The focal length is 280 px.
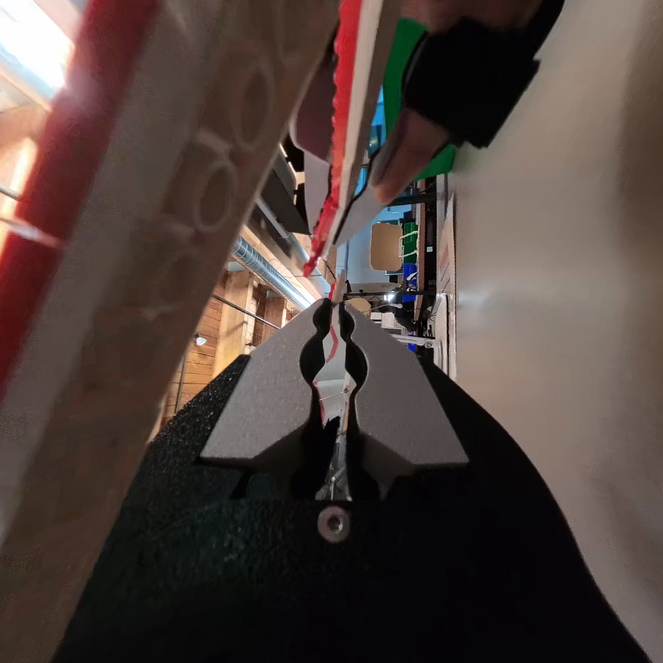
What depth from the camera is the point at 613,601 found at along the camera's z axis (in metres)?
0.095

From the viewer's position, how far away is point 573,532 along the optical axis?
4.60 inches

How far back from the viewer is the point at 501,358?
20.9 cm

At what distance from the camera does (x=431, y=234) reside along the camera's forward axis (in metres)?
1.926

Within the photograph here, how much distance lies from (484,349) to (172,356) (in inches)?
10.41

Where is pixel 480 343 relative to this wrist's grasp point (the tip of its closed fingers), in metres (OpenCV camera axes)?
(0.144, 0.027, 0.116)

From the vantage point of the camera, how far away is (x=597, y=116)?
108mm

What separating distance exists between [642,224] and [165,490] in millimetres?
149

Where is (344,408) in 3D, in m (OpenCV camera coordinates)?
(0.022, 0.133, 0.481)

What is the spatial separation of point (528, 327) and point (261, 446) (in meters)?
0.167

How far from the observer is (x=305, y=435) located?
0.230 ft

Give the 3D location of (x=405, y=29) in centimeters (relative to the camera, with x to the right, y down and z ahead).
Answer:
(7.6, -30.7, 28.3)

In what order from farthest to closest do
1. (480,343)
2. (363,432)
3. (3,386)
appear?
(480,343) > (363,432) > (3,386)

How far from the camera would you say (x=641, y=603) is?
84 millimetres

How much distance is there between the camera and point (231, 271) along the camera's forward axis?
4163 mm

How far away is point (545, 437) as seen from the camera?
5.59 inches

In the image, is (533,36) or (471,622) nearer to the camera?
(471,622)

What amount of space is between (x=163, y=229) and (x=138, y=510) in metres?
0.054

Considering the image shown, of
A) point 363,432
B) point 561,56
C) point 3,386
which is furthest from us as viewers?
point 561,56

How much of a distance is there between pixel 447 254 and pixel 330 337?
274 mm

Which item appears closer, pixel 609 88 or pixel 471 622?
pixel 471 622

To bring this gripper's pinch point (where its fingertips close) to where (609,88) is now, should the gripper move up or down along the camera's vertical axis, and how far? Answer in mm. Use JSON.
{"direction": "up", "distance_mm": 73}

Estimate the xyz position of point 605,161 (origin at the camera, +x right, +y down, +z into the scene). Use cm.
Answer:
(10.1, -6.3, 10.3)

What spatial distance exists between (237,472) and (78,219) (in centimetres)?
5.4

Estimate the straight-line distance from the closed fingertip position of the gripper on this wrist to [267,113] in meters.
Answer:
0.108

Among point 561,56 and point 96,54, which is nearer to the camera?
point 96,54

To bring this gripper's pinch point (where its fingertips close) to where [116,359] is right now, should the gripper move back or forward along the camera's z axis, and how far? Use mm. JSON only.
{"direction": "back", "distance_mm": 113}
